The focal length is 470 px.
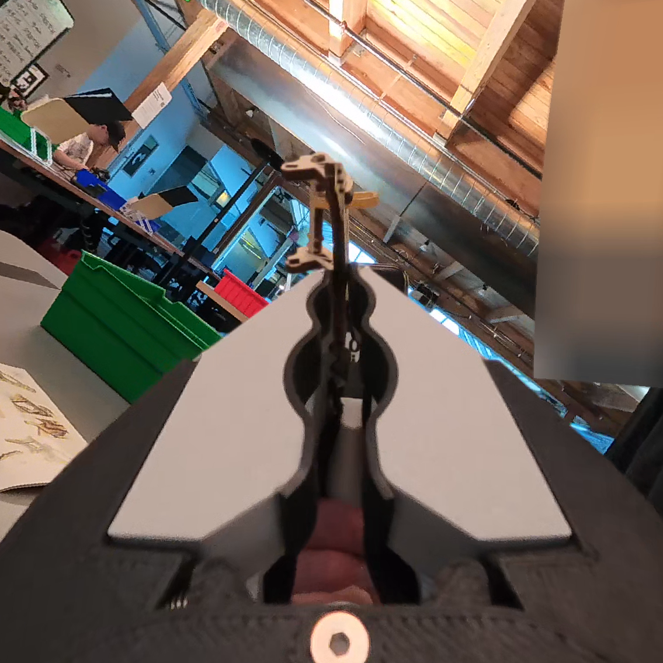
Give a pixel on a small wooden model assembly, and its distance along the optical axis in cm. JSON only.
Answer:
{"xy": [319, 210], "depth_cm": 14.5}

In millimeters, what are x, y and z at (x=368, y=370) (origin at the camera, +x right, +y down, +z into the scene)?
(9, 9, 107)

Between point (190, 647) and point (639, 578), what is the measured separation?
0.176 ft

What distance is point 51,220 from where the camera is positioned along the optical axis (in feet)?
10.515

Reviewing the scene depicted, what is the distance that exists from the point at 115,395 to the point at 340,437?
389mm

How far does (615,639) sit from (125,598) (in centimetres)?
5.7

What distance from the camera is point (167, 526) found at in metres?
0.066

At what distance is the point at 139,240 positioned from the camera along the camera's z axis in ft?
12.608

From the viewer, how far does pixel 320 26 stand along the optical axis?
4.445 m

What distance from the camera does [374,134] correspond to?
414.9cm

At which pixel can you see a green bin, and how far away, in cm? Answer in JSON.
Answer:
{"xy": [122, 322], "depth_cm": 55.2}

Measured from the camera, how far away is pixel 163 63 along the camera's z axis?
14.663 ft

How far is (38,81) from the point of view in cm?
339.7

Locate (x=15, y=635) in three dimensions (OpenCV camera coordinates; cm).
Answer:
(-3.6, 3.4, 5.5)

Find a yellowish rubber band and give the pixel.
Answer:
(363, 198)

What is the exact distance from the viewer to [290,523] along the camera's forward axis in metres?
0.072
